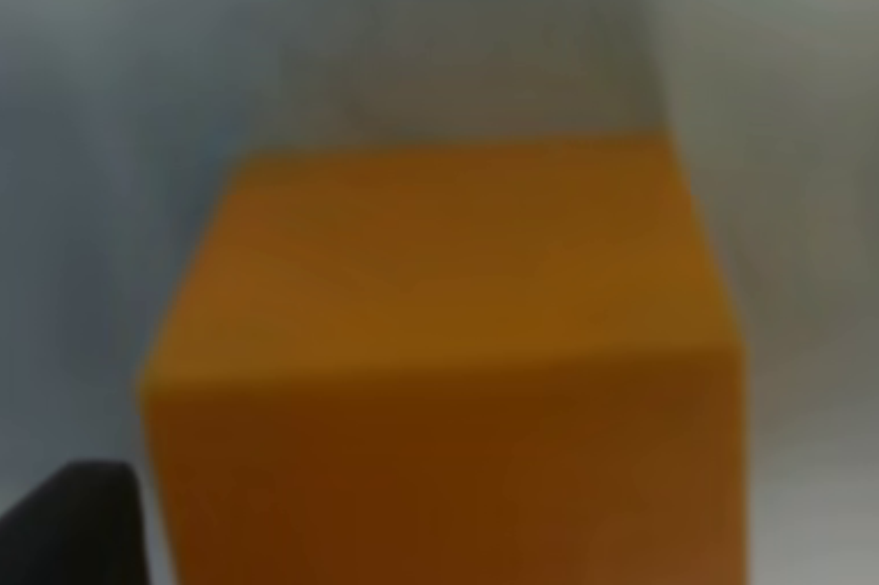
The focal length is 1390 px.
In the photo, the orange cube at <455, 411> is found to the left of the gripper.
